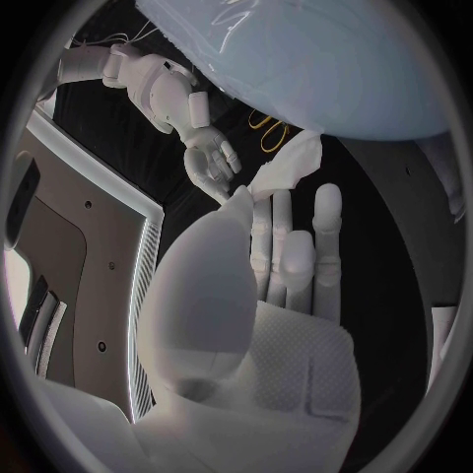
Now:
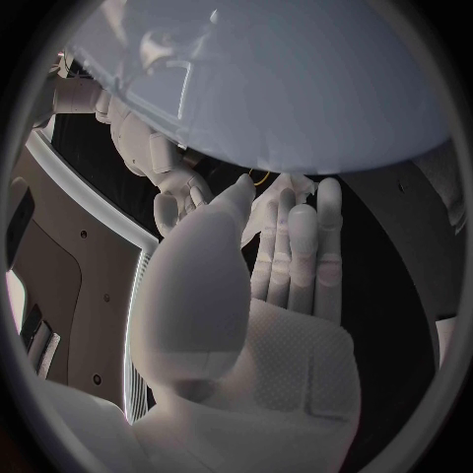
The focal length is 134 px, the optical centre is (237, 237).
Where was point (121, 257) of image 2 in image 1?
[126, 226]
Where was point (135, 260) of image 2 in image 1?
[139, 228]
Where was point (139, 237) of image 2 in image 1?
[143, 206]
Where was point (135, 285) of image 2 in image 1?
[140, 253]
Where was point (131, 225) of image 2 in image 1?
[135, 193]
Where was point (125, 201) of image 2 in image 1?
[130, 169]
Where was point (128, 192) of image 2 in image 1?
[133, 160]
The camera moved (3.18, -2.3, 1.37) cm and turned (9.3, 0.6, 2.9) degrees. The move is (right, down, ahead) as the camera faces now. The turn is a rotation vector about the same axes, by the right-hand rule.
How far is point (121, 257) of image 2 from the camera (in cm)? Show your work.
Match in image 1: (126, 226)
Lens distortion: too large to triangulate
Estimated depth ≈ 96.1 cm
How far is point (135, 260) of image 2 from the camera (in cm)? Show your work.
Match in image 1: (139, 228)
Lens distortion: too large to triangulate
Estimated depth ≈ 107.3 cm
